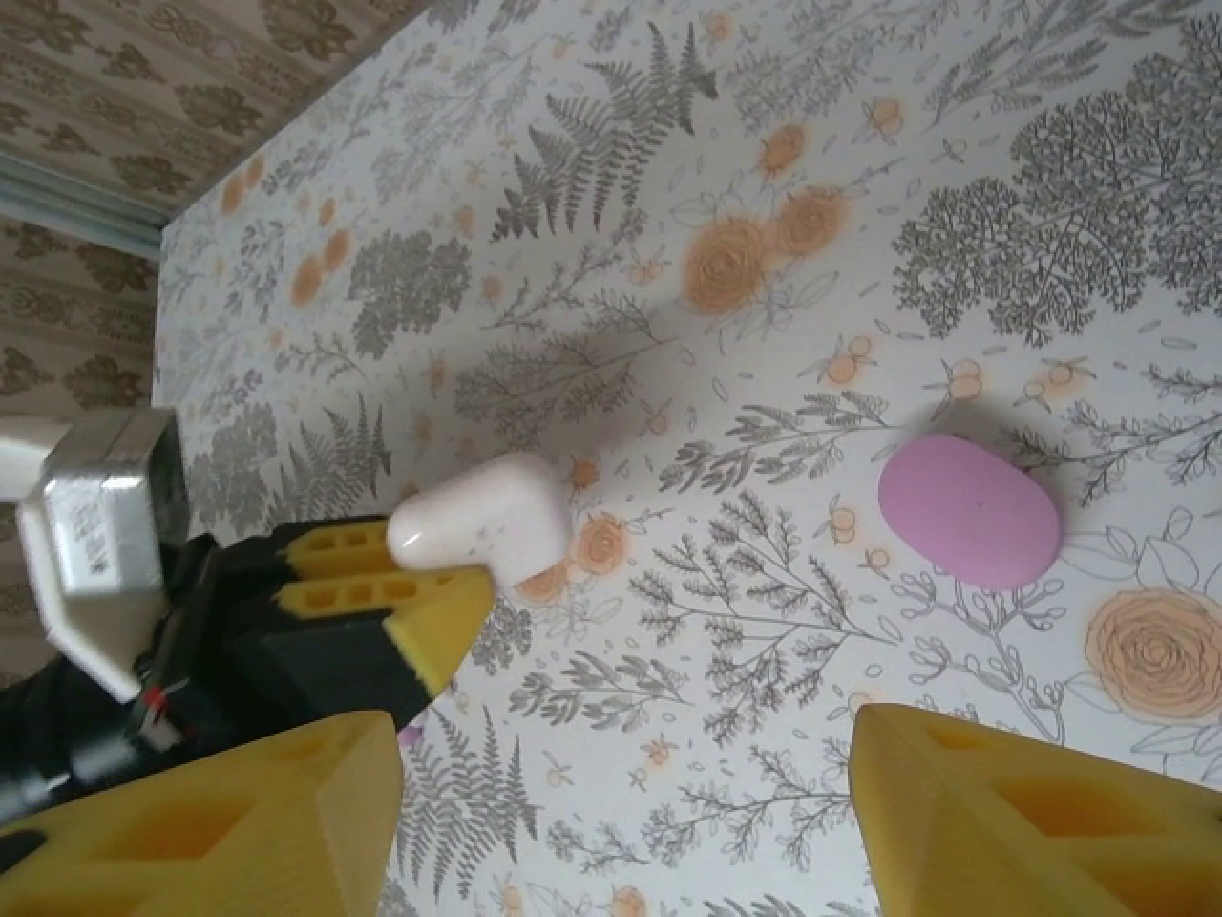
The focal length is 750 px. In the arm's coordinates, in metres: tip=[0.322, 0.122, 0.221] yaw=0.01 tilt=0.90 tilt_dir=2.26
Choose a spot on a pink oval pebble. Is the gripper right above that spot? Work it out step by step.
Pink oval pebble: at (957, 501)
Where the gripper would land: (995, 658)
Error right in the image: about 0.000 m
Error up in the image: about 0.052 m
Image right, in the arm's axes = (cos(yaw), sin(yaw)) = (cos(0.01), sin(0.01)) = (1.000, 0.010)
Image up, in the arm's axes = (-sin(yaw), cos(yaw)) = (-0.010, 1.000)
Move = error right * image right + error up * image up = 0.000 * (1.000, 0.010) + 0.052 * (-0.010, 1.000) = (-0.001, 0.052) m
Goal = tip + move = (0.322, 0.122) + (-0.001, 0.052) = (0.321, 0.174) m
Length of the move = sqrt((-0.001)^2 + 0.052^2) = 0.052 m
Lined up (within 0.02 m)? 0.052 >= 0.02, so no
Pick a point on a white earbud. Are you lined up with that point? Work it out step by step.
White earbud: at (499, 516)
Where the gripper would land: (995, 658)
Error right in the image: about -0.117 m
Error up in the image: about 0.048 m
Image right, in the arm's axes = (cos(yaw), sin(yaw)) = (cos(0.01), sin(0.01)) = (1.000, 0.010)
Image up, in the arm's axes = (-sin(yaw), cos(yaw)) = (-0.010, 1.000)
Move = error right * image right + error up * image up = -0.117 * (1.000, 0.010) + 0.048 * (-0.010, 1.000) = (-0.117, 0.047) m
Goal = tip + move = (0.322, 0.122) + (-0.117, 0.047) = (0.205, 0.169) m
Length of the move = sqrt((-0.117)^2 + 0.047^2) = 0.126 m
Lined up (within 0.02 m)? 0.126 >= 0.02, so no
